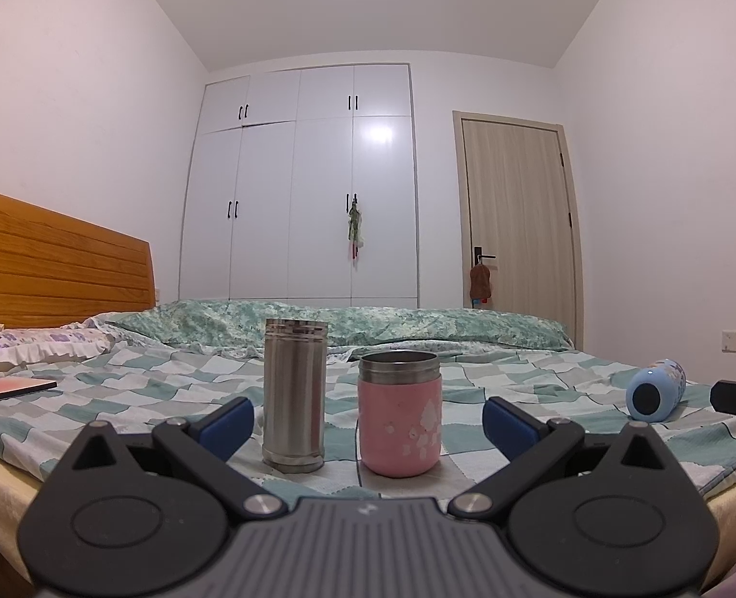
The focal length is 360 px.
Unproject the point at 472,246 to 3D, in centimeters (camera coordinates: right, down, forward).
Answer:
(72.5, -36.4, 241.6)

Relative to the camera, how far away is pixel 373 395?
327 mm

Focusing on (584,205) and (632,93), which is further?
(584,205)

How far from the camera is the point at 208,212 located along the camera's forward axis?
99.06 inches

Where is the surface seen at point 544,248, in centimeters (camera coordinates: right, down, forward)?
(128.5, -37.8, 240.2)

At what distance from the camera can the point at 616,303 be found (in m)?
1.976

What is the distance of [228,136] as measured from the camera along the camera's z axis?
2546 mm

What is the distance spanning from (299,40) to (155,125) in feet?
4.424

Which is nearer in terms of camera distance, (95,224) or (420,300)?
(95,224)

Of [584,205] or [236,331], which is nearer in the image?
[236,331]

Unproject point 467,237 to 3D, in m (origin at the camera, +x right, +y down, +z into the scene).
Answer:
(0.693, -0.428, 2.422)

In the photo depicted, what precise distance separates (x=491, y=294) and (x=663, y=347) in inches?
48.54

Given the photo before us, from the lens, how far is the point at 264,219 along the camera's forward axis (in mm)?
2487

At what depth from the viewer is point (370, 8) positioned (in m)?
2.064

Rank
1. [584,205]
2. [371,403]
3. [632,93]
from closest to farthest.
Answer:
[371,403]
[632,93]
[584,205]

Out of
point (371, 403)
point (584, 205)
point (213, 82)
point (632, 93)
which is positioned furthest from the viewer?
point (213, 82)

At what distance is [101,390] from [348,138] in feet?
7.885

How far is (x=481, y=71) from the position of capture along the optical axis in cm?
250.6

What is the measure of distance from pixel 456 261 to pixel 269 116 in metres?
1.842

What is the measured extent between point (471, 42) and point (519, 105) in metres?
0.685

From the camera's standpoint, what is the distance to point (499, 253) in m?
2.408

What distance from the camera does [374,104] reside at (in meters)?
2.509

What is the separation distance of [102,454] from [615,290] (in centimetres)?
258.9
